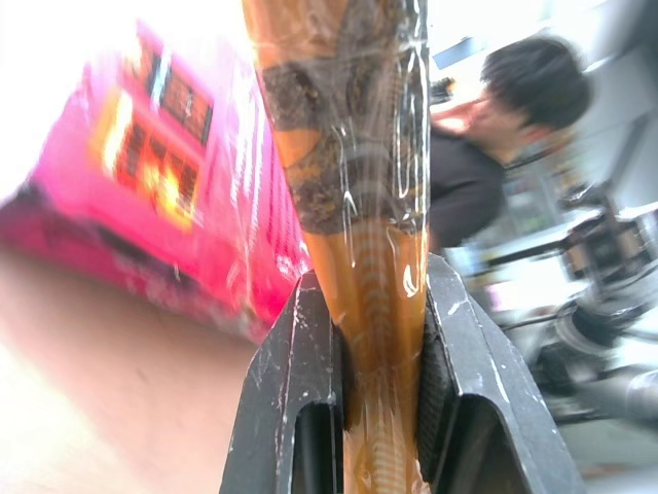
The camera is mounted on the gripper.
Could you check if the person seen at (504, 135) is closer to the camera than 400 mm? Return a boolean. False
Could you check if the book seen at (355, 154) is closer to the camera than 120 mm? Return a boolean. True
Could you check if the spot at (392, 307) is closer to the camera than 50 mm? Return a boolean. False
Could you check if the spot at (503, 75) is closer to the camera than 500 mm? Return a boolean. False
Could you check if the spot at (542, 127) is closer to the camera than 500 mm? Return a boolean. False
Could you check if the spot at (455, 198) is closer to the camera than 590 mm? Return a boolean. False
